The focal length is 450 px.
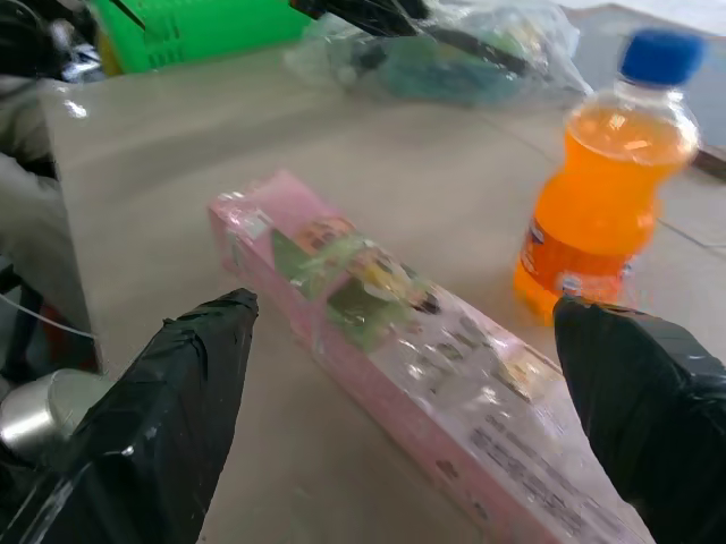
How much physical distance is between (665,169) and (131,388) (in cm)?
24.3

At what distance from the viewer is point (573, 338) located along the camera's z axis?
94mm

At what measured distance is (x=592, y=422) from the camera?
8.5 cm

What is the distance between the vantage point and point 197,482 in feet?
0.227

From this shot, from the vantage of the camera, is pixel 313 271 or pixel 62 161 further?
pixel 62 161

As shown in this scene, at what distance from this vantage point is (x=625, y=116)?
8.46 inches

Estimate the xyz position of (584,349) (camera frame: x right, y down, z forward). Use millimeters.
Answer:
(45, 15, 89)

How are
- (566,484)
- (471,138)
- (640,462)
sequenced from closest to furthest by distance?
(640,462), (566,484), (471,138)

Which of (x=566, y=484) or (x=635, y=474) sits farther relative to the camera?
(x=566, y=484)

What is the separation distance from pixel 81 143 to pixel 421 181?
0.339m

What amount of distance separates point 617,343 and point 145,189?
1.279ft

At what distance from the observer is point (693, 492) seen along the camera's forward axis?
61mm

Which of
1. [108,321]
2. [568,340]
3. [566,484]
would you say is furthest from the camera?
[108,321]

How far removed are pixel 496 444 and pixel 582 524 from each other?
3.6 centimetres

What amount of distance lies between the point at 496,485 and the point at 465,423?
0.024m

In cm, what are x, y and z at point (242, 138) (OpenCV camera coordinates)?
(-11.5, -13.4, 44.2)

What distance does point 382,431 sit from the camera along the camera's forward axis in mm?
222

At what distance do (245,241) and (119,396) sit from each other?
0.202m

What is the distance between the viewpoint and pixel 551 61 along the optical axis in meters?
0.460

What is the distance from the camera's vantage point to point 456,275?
11.80 inches

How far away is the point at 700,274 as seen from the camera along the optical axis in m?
0.298

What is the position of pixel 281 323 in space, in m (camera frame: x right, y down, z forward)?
(-0.047, 0.030, 0.274)

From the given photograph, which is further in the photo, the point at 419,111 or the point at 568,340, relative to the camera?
the point at 419,111
